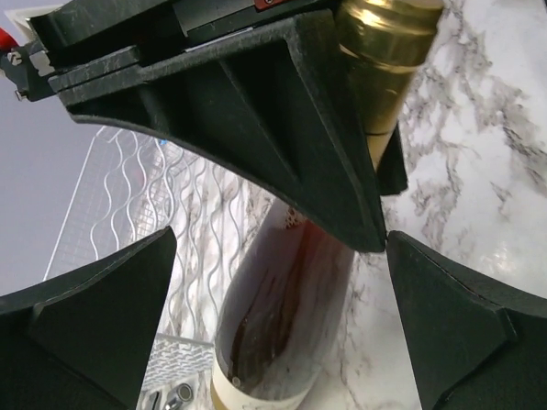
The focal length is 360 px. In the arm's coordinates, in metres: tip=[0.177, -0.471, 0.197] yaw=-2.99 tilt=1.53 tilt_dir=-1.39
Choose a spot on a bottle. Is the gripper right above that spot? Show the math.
Bottle: at (284, 300)
Going straight down, the gripper lands at: (286, 243)
Error right in the image ~ -0.016 m
Error up in the image ~ -0.017 m
Image right, in the arm's axes = (cos(yaw), sin(yaw)) = (cos(-2.99), sin(-2.99)) = (-0.989, -0.151)
Image up, in the arm's axes = (-sin(yaw), cos(yaw)) = (0.151, -0.989)
Move = error right * image right + error up * image up = -0.016 * (-0.989, -0.151) + (-0.017) * (0.151, -0.989) = (0.013, 0.019) m
New position = tip + move = (0.177, -0.471) + (0.013, 0.019) = (0.190, -0.452) m
Distance to move = sqrt(0.013**2 + 0.019**2) = 0.023 m
Lined up (within 0.02 m)? 0.023 >= 0.02, so no
